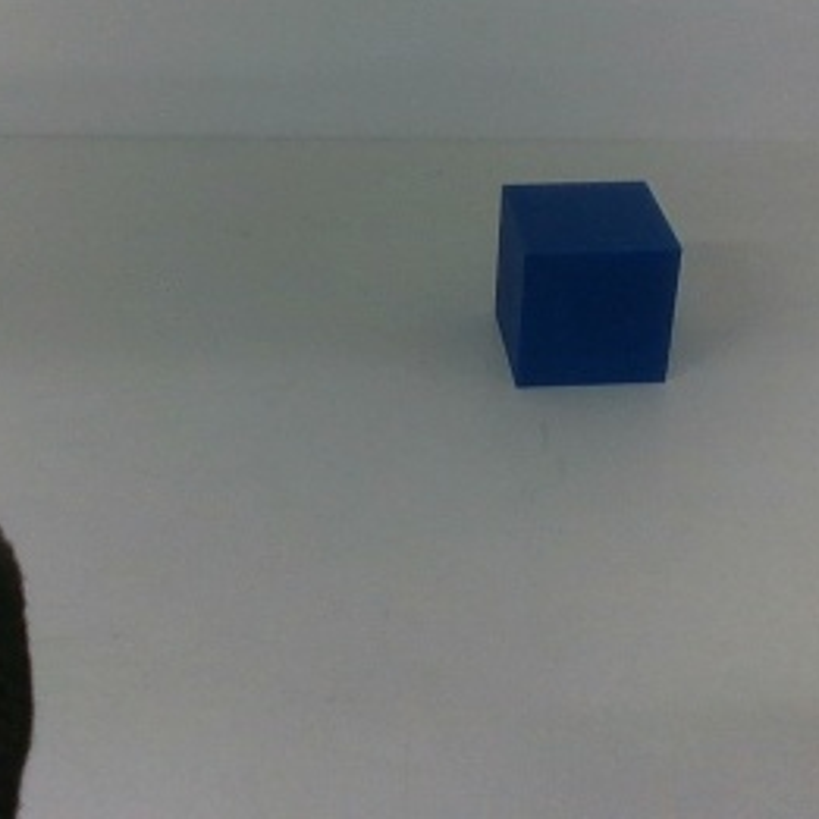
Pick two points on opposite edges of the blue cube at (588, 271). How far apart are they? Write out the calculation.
Actual span ≈ 6.8 cm
Edge pixels: (588, 183), (588, 384)
Span in the image = 384 - 183 = 201 px
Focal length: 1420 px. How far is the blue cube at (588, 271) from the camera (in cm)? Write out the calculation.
Distance = focal length × actual span / span in the image = 1420 × 6.8 / 201 = 48.0 cm
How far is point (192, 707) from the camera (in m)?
0.343
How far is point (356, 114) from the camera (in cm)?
65.3
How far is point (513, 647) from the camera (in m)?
0.366
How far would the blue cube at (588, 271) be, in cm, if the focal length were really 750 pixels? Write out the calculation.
Distance = focal length × actual span / span in the image = 750 × 6.8 / 201 = 25.4 cm
